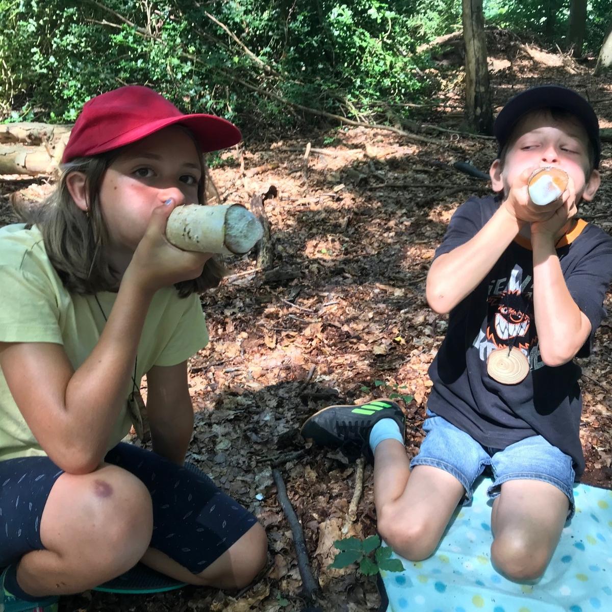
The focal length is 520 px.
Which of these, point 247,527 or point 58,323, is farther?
point 247,527

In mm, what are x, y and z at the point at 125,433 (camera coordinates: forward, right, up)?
(1852, -650, -457)

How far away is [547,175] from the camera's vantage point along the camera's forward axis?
1.67m

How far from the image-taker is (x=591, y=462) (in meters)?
2.39

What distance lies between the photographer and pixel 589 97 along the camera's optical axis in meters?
9.61

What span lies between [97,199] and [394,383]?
1954mm

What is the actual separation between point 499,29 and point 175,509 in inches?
658

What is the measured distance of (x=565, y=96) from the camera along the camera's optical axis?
1.80 meters

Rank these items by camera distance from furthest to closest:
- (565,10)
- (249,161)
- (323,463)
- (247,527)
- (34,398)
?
(565,10) > (249,161) > (323,463) > (247,527) > (34,398)

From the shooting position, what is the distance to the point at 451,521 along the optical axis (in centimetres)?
211

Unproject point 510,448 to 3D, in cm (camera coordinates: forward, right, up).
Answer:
(208, 83, -57)

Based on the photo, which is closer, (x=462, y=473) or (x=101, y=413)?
(x=101, y=413)

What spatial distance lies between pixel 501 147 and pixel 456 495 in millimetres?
1392

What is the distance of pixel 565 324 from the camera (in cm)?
178

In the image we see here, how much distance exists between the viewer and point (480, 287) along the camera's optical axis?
212cm

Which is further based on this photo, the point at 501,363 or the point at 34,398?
the point at 501,363

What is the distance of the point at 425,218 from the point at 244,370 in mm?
2829

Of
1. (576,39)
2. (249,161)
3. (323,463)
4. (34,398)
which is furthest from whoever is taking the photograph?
(576,39)

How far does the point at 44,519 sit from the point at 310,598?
3.10 feet

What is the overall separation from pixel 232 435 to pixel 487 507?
126 centimetres

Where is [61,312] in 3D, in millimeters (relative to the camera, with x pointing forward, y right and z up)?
(1535, -727, -19)

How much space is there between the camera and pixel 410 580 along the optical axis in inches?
74.0

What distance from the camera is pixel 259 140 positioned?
28.1 ft
